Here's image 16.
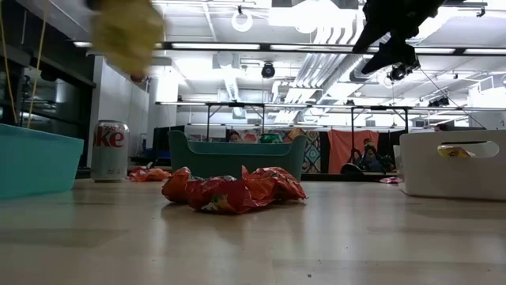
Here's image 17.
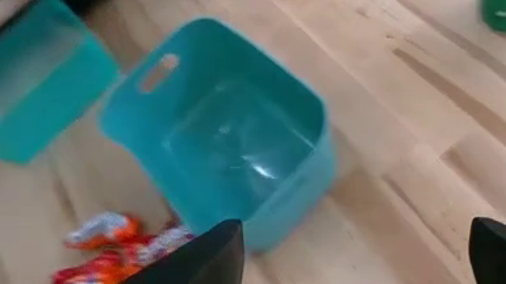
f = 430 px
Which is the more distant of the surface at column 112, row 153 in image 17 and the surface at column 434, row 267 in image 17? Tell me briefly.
The surface at column 112, row 153 in image 17, it's more distant.
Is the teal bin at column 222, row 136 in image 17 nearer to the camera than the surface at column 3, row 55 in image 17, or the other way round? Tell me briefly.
The nearer one is the teal bin at column 222, row 136 in image 17.
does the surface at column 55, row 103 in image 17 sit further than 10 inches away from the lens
yes
